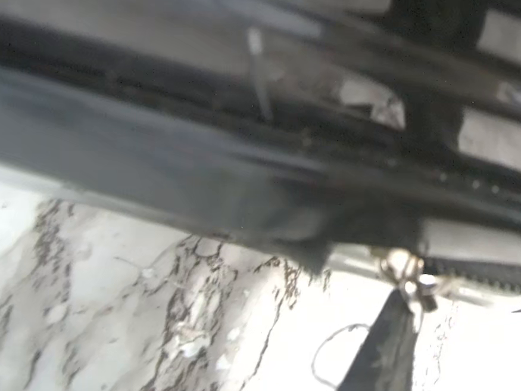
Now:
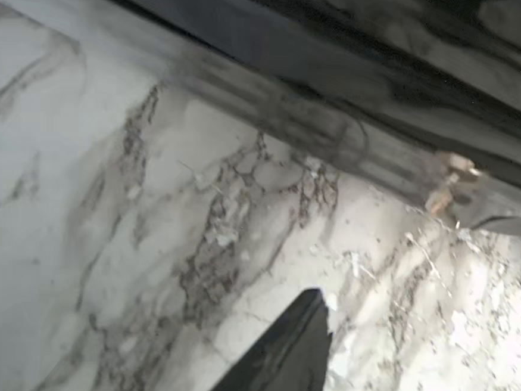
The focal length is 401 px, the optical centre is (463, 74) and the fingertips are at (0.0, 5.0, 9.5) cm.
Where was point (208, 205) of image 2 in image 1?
[165, 307]
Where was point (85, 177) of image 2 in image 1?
out of view
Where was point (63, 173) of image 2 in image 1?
out of view
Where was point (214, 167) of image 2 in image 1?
[167, 256]
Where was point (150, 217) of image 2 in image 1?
[85, 341]
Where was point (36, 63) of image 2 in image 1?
out of view
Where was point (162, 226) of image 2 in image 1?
[103, 350]
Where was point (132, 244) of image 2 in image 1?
[61, 387]
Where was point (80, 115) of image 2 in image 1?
out of view
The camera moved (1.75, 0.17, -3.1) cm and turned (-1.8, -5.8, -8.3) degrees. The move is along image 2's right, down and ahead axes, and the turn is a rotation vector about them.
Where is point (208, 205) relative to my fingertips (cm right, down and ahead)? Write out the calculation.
Same point in image 1: (165, 307)
Lens distortion: small, but non-square pixels can throw off triangulation
Depth by eye: about 19.7 cm
Right of the camera: about -12.6 cm
Down from the camera: about 6.0 cm
From the fingertips = (right, down, depth) - fingertips = (-12.6, 6.0, 19.7) - (0.0, 5.0, 9.5) = (-12.6, 1.0, 10.2) cm
Between the fingers? no
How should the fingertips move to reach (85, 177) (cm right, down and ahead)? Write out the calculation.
Same point in image 1: out of view, so can't triangulate
Depth by eye: about 18.4 cm
Right of the camera: about -17.4 cm
Down from the camera: about 4.4 cm
From the fingertips = (right, down, depth) - fingertips = (-17.4, 4.4, 18.4) - (0.0, 5.0, 9.5) = (-17.4, -0.6, 8.9) cm
Between the fingers? no
